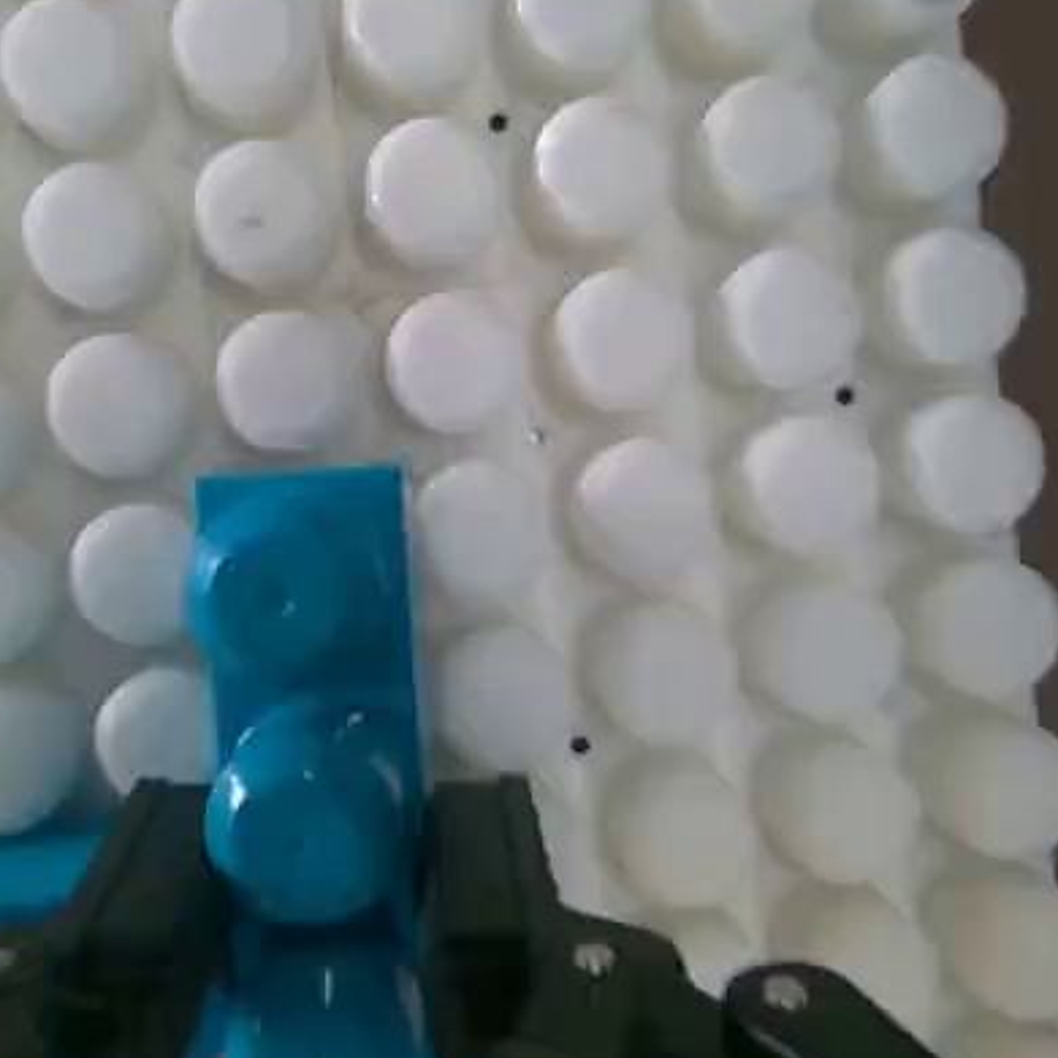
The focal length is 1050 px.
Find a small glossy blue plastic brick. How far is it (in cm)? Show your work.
Pixel: (297, 584)
Endpoints: (216, 703), (413, 690)
Size in pixels = sqrt((413 - 216)^2 + (703 - 690)^2) = 197 px
Real size: about 2.6 cm
Depth = focal length * real size / size in pixels = 1050 * 2.6 / 197 = 13.9 cm
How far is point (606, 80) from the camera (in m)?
0.195
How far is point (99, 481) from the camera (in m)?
0.198
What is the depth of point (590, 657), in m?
0.200
